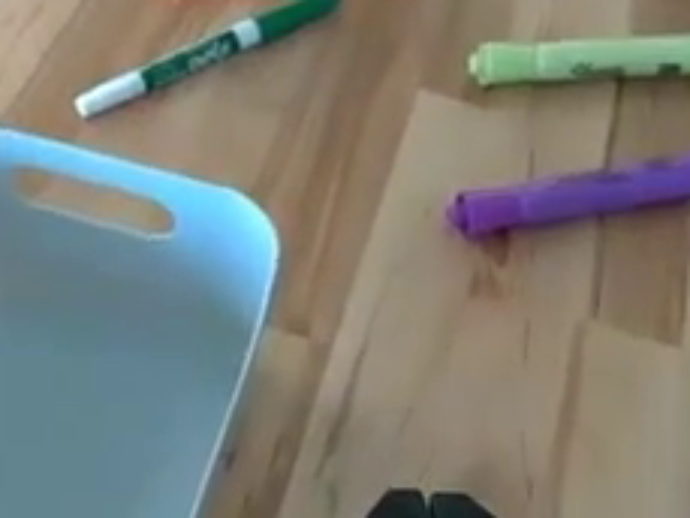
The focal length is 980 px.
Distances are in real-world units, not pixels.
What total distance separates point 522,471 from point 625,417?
0.158 ft

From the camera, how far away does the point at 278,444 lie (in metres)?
0.344

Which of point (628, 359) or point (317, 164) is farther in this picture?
point (317, 164)

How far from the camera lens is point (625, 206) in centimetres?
41.9

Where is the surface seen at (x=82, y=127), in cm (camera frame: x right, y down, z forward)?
(-11.2, -5.5, 42.6)

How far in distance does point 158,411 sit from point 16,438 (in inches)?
1.93

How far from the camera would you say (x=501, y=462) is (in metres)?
0.348

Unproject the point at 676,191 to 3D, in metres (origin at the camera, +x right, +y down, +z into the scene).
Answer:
(0.141, -0.028, 0.421)

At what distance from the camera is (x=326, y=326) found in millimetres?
377

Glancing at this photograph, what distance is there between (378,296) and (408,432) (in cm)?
6.0

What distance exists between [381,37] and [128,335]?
0.203 meters

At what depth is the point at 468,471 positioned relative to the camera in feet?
1.132

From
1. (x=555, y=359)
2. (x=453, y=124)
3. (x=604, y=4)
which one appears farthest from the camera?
(x=604, y=4)

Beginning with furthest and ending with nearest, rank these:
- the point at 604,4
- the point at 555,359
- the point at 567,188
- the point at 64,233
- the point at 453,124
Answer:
the point at 604,4, the point at 453,124, the point at 567,188, the point at 555,359, the point at 64,233

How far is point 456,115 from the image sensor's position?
1.481 feet

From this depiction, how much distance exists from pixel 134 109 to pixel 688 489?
0.908 feet

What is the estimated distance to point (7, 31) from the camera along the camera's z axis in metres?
0.457

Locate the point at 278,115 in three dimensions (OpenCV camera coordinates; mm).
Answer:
(-29, -62, 441)

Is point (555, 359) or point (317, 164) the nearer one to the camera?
point (555, 359)

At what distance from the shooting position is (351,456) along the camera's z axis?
0.344 m

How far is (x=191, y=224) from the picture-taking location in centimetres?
31.9

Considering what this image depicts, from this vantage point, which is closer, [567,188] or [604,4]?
[567,188]

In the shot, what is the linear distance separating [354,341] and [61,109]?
16.8 centimetres
